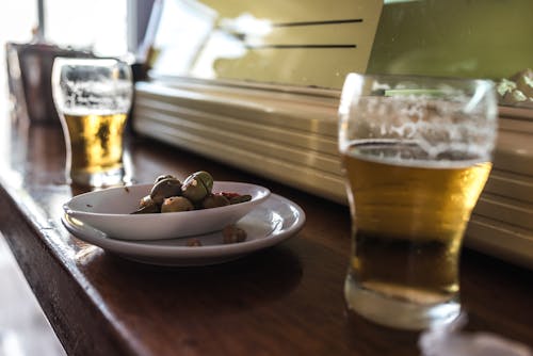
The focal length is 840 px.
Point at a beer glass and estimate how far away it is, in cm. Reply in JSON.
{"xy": [412, 191], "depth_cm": 42.8}
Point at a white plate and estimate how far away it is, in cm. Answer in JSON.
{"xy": [211, 247], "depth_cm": 47.0}
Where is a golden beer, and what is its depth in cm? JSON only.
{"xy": [409, 220], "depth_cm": 43.2}
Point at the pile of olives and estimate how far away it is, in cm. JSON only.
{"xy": [186, 195], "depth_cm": 53.4}
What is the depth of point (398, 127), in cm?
42.9
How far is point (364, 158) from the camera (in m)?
0.435
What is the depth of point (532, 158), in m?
0.478
